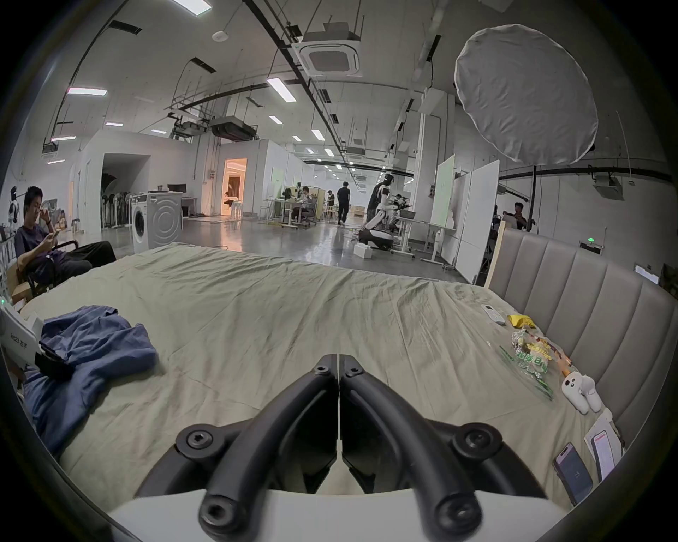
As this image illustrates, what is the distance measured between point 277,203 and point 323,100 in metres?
4.085

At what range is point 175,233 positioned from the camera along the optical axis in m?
2.091

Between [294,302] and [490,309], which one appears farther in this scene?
[490,309]

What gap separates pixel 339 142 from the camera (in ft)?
22.112

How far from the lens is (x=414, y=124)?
5.277m

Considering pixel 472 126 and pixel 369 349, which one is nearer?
pixel 369 349

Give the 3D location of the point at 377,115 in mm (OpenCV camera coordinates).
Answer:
(1347, -5516, 5608)

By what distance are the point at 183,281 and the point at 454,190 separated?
14.656ft

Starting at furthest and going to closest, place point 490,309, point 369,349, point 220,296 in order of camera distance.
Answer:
point 490,309 > point 220,296 > point 369,349

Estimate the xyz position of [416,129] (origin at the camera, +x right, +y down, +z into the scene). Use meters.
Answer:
(2.623, -4.808, 5.376)

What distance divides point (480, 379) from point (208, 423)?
513 mm

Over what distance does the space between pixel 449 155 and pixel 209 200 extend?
27.488ft

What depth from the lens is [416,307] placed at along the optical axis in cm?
63.7

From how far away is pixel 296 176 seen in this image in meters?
7.065

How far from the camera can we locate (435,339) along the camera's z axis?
1.544ft

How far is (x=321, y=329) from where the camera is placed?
1.535ft

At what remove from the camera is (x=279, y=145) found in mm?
6582

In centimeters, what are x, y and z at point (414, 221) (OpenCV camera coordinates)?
(152.2, -99.8, 378.2)

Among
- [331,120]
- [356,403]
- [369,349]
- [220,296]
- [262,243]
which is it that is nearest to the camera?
[356,403]

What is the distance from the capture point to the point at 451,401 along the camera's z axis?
0.280 metres

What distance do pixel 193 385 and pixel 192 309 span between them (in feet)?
0.849

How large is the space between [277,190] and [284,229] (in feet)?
9.401

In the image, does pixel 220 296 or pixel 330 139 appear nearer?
pixel 220 296
